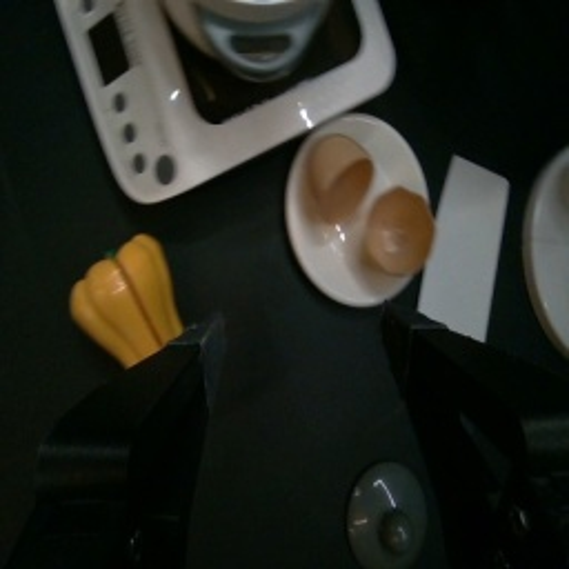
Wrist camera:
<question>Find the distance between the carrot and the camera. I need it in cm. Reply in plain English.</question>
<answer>I can't see the carrot here.</answer>
<question>How far away from the viewer does the spot at <256, 114> sit? I need it in cm. Reply in plain English.</question>
<answer>The camera is 20.0 cm from the spot at <256, 114>.</answer>
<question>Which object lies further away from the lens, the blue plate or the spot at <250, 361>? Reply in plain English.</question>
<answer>There isn't a blue plate in this view.</answer>
<question>How much distance lies between the spot at <478, 230> and the spot at <47, 292>, point to point? I need it in cm. Reply in plain English.</question>
<answer>Somewhere around 28.7 cm.</answer>
<question>Please tell me the depth of the whitish blade as seen from the camera. I need it in cm. Reply in plain English.</question>
<answer>Maybe 24.4 cm.</answer>
